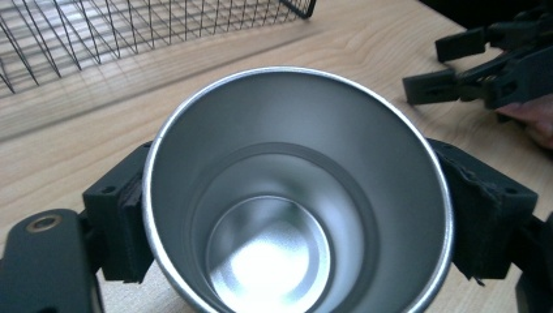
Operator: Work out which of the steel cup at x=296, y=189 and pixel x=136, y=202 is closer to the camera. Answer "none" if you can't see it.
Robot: pixel x=136, y=202
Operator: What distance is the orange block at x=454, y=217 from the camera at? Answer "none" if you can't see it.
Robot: none
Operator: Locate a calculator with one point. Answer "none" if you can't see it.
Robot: none
